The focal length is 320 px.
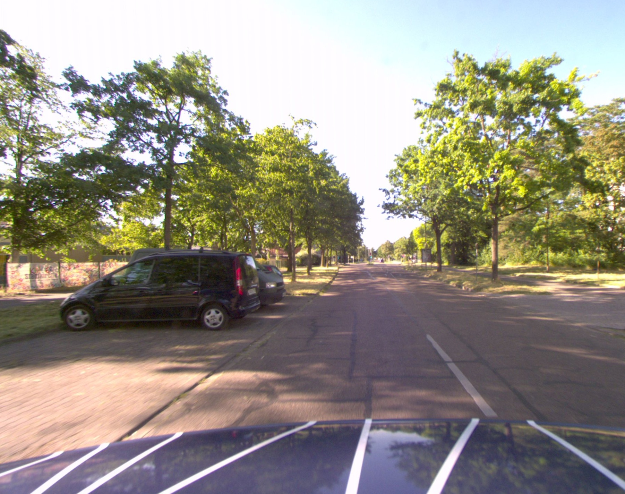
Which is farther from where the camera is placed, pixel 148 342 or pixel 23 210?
pixel 23 210

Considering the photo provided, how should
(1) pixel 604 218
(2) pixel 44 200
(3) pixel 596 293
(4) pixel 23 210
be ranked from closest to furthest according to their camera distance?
1. (3) pixel 596 293
2. (4) pixel 23 210
3. (2) pixel 44 200
4. (1) pixel 604 218

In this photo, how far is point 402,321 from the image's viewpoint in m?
8.59

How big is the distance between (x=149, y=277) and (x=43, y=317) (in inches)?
196

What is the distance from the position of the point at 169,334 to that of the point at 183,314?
0.81 m

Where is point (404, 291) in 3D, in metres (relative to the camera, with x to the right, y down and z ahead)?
(5.28, 2.45, 16.89)

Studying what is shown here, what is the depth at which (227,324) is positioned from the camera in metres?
7.53

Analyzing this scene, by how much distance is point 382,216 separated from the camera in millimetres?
33339

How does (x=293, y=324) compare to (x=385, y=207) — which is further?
(x=385, y=207)

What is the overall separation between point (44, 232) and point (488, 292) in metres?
23.7

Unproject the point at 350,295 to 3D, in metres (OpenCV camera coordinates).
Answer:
(1.91, 2.28, 14.70)

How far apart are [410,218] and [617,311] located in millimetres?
22412

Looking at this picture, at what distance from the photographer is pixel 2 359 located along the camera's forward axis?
6435 mm

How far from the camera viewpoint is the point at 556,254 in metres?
35.4

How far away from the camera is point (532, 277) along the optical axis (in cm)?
2194

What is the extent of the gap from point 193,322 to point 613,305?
46.0 ft

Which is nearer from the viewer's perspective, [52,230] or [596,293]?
[596,293]

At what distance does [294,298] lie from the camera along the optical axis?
14.2m

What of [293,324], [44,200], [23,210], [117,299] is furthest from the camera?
[44,200]

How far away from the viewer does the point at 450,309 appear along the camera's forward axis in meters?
10.5

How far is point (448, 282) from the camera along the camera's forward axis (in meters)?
21.5

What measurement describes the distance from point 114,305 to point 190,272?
1715 mm

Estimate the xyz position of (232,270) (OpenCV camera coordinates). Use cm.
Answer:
(-170, 55, 765)
